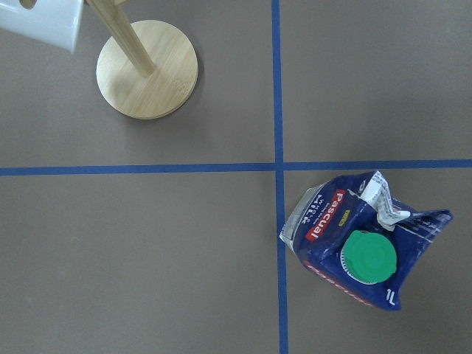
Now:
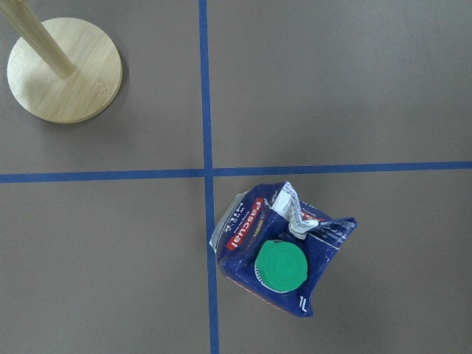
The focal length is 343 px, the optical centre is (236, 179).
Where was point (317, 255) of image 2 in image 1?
[407, 247]
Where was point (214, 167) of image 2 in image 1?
[285, 161]
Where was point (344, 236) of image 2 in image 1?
[438, 228]
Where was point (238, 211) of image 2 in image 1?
[316, 202]
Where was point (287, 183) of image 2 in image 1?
[378, 172]
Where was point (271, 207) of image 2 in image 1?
[359, 197]
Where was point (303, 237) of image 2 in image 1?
[391, 228]
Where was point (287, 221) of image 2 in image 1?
[375, 212]
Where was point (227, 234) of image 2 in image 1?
[305, 225]
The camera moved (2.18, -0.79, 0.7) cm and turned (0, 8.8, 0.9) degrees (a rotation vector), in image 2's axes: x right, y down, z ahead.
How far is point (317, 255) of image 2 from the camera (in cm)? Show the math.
Same point in image 1: (407, 247)
Lens distortion: small
Without the rotation = (407, 247) rotated by (0, -8.8, -0.9) degrees = (346, 241)
Shift in x = 346 − 317 = 29 px
Pixels from centre = 346 − 236 = 110 px
Depth = (focal length × move right − pixels from centre × move ahead) ÷ shift = (343 × 2.18 − 110 × 0.7) ÷ 29 = (747.74 − 77) ÷ 29 = 670.74 ÷ 29 = 23.1 cm
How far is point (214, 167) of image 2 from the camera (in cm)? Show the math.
Same point in image 1: (285, 161)
Lens distortion: small
Without the rotation = (285, 161) rotated by (0, -8.8, -0.9) degrees = (232, 161)
Shift in x = 232 − 214 = 18 px
Pixels from centre = 232 − 236 = -4 px
Depth = (focal length × move right − pixels from centre × move ahead) ÷ shift = (343 × 2.18 − (-4) × 0.7) ÷ 18 = (747.74 − (-2.8)) ÷ 18 = 750.54 ÷ 18 = 41.7 cm
